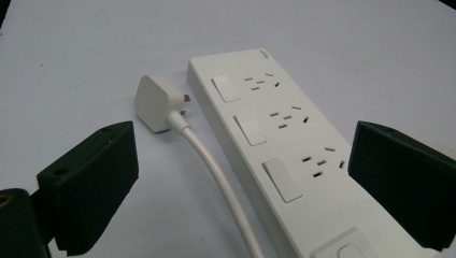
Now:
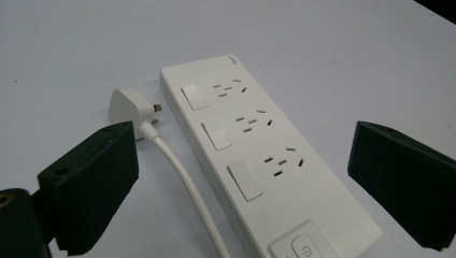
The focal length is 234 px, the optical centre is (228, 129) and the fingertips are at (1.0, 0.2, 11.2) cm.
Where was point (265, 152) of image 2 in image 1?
[302, 150]
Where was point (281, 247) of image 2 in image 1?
[326, 256]
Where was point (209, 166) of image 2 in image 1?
[242, 162]
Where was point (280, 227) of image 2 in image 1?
[323, 234]
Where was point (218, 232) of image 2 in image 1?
[253, 235]
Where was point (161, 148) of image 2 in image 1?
[191, 140]
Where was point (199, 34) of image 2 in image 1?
[227, 28]
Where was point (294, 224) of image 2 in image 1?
[338, 231]
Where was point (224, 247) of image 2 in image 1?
[260, 252]
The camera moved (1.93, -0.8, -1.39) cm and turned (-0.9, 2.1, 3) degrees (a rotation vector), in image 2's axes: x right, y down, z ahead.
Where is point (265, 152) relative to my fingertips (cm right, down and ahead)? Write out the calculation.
In image 1: (302, 150)
Lens distortion: small
Without the rotation = (302, 150) rotated by (0.9, -2.1, -3) degrees = (293, 142)
Disparity in x = 293 - 265 = 28 px
Pixels from centre = 293 - 228 = 65 px
Depth = (focal length × move right - pixels from centre × move ahead) / disparity = (234 × 1.93 - 65 × (-1.39)) / 28 = (451.62 - (-90.35)) / 28 = 541.97 / 28 = 19.4 cm
Right of the camera = (x - centre x) × depth / focal length = (265 - 228) × 19.4 / 234 = 3.1 cm
Down from the camera = (y - centre y) × depth / focal length = (152 - 129) × 19.4 / 234 = 1.9 cm
From the fingertips = (right, down, depth) - fingertips = (3.1, 1.9, 19.4) - (1.0, 0.2, 11.2) = (2.1, 1.7, 8.2) cm
Would closing now pinch that exact spot? no
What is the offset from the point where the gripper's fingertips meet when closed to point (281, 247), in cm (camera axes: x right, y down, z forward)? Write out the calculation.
In image 1: (326, 256)
Lens distortion: small
Without the rotation = (326, 256) rotated by (0.9, -2.1, -3) degrees = (322, 245)
Disparity in x = 322 - 281 = 41 px
Pixels from centre = 322 - 228 = 94 px
Depth = (focal length × move right - pixels from centre × move ahead) / disparity = (234 × 1.93 - 94 × (-1.39)) / 41 = (451.62 - (-130.66)) / 41 = 582.28 / 41 = 14.2 cm
Right of the camera = (x - centre x) × depth / focal length = (281 - 228) × 14.2 / 234 = 3.2 cm
Down from the camera = (y - centre y) × depth / focal length = (247 - 129) × 14.2 / 234 = 7.2 cm
From the fingertips = (right, down, depth) - fingertips = (3.2, 7.2, 14.2) - (1.0, 0.2, 11.2) = (2.2, 7.0, 3.0) cm
Would closing now pinch that exact spot? no
